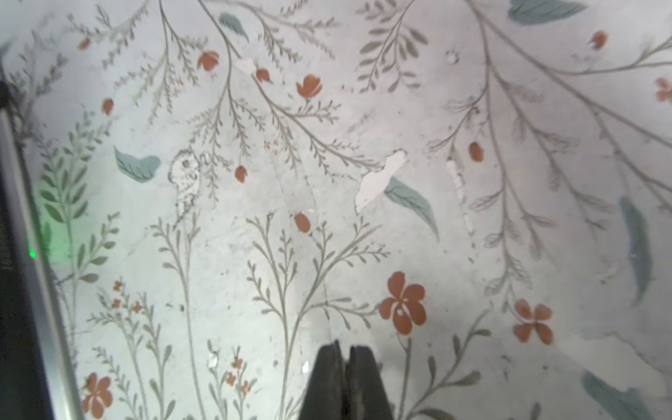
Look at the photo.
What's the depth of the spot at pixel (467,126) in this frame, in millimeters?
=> Approx. 152 millimeters
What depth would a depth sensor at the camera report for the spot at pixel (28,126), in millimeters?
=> Approx. 196 millimeters
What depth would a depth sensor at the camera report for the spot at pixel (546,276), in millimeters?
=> Approx. 137 millimeters
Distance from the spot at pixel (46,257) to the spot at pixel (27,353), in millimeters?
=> Approx. 38 millimeters
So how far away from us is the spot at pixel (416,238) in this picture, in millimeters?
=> Approx. 148 millimeters
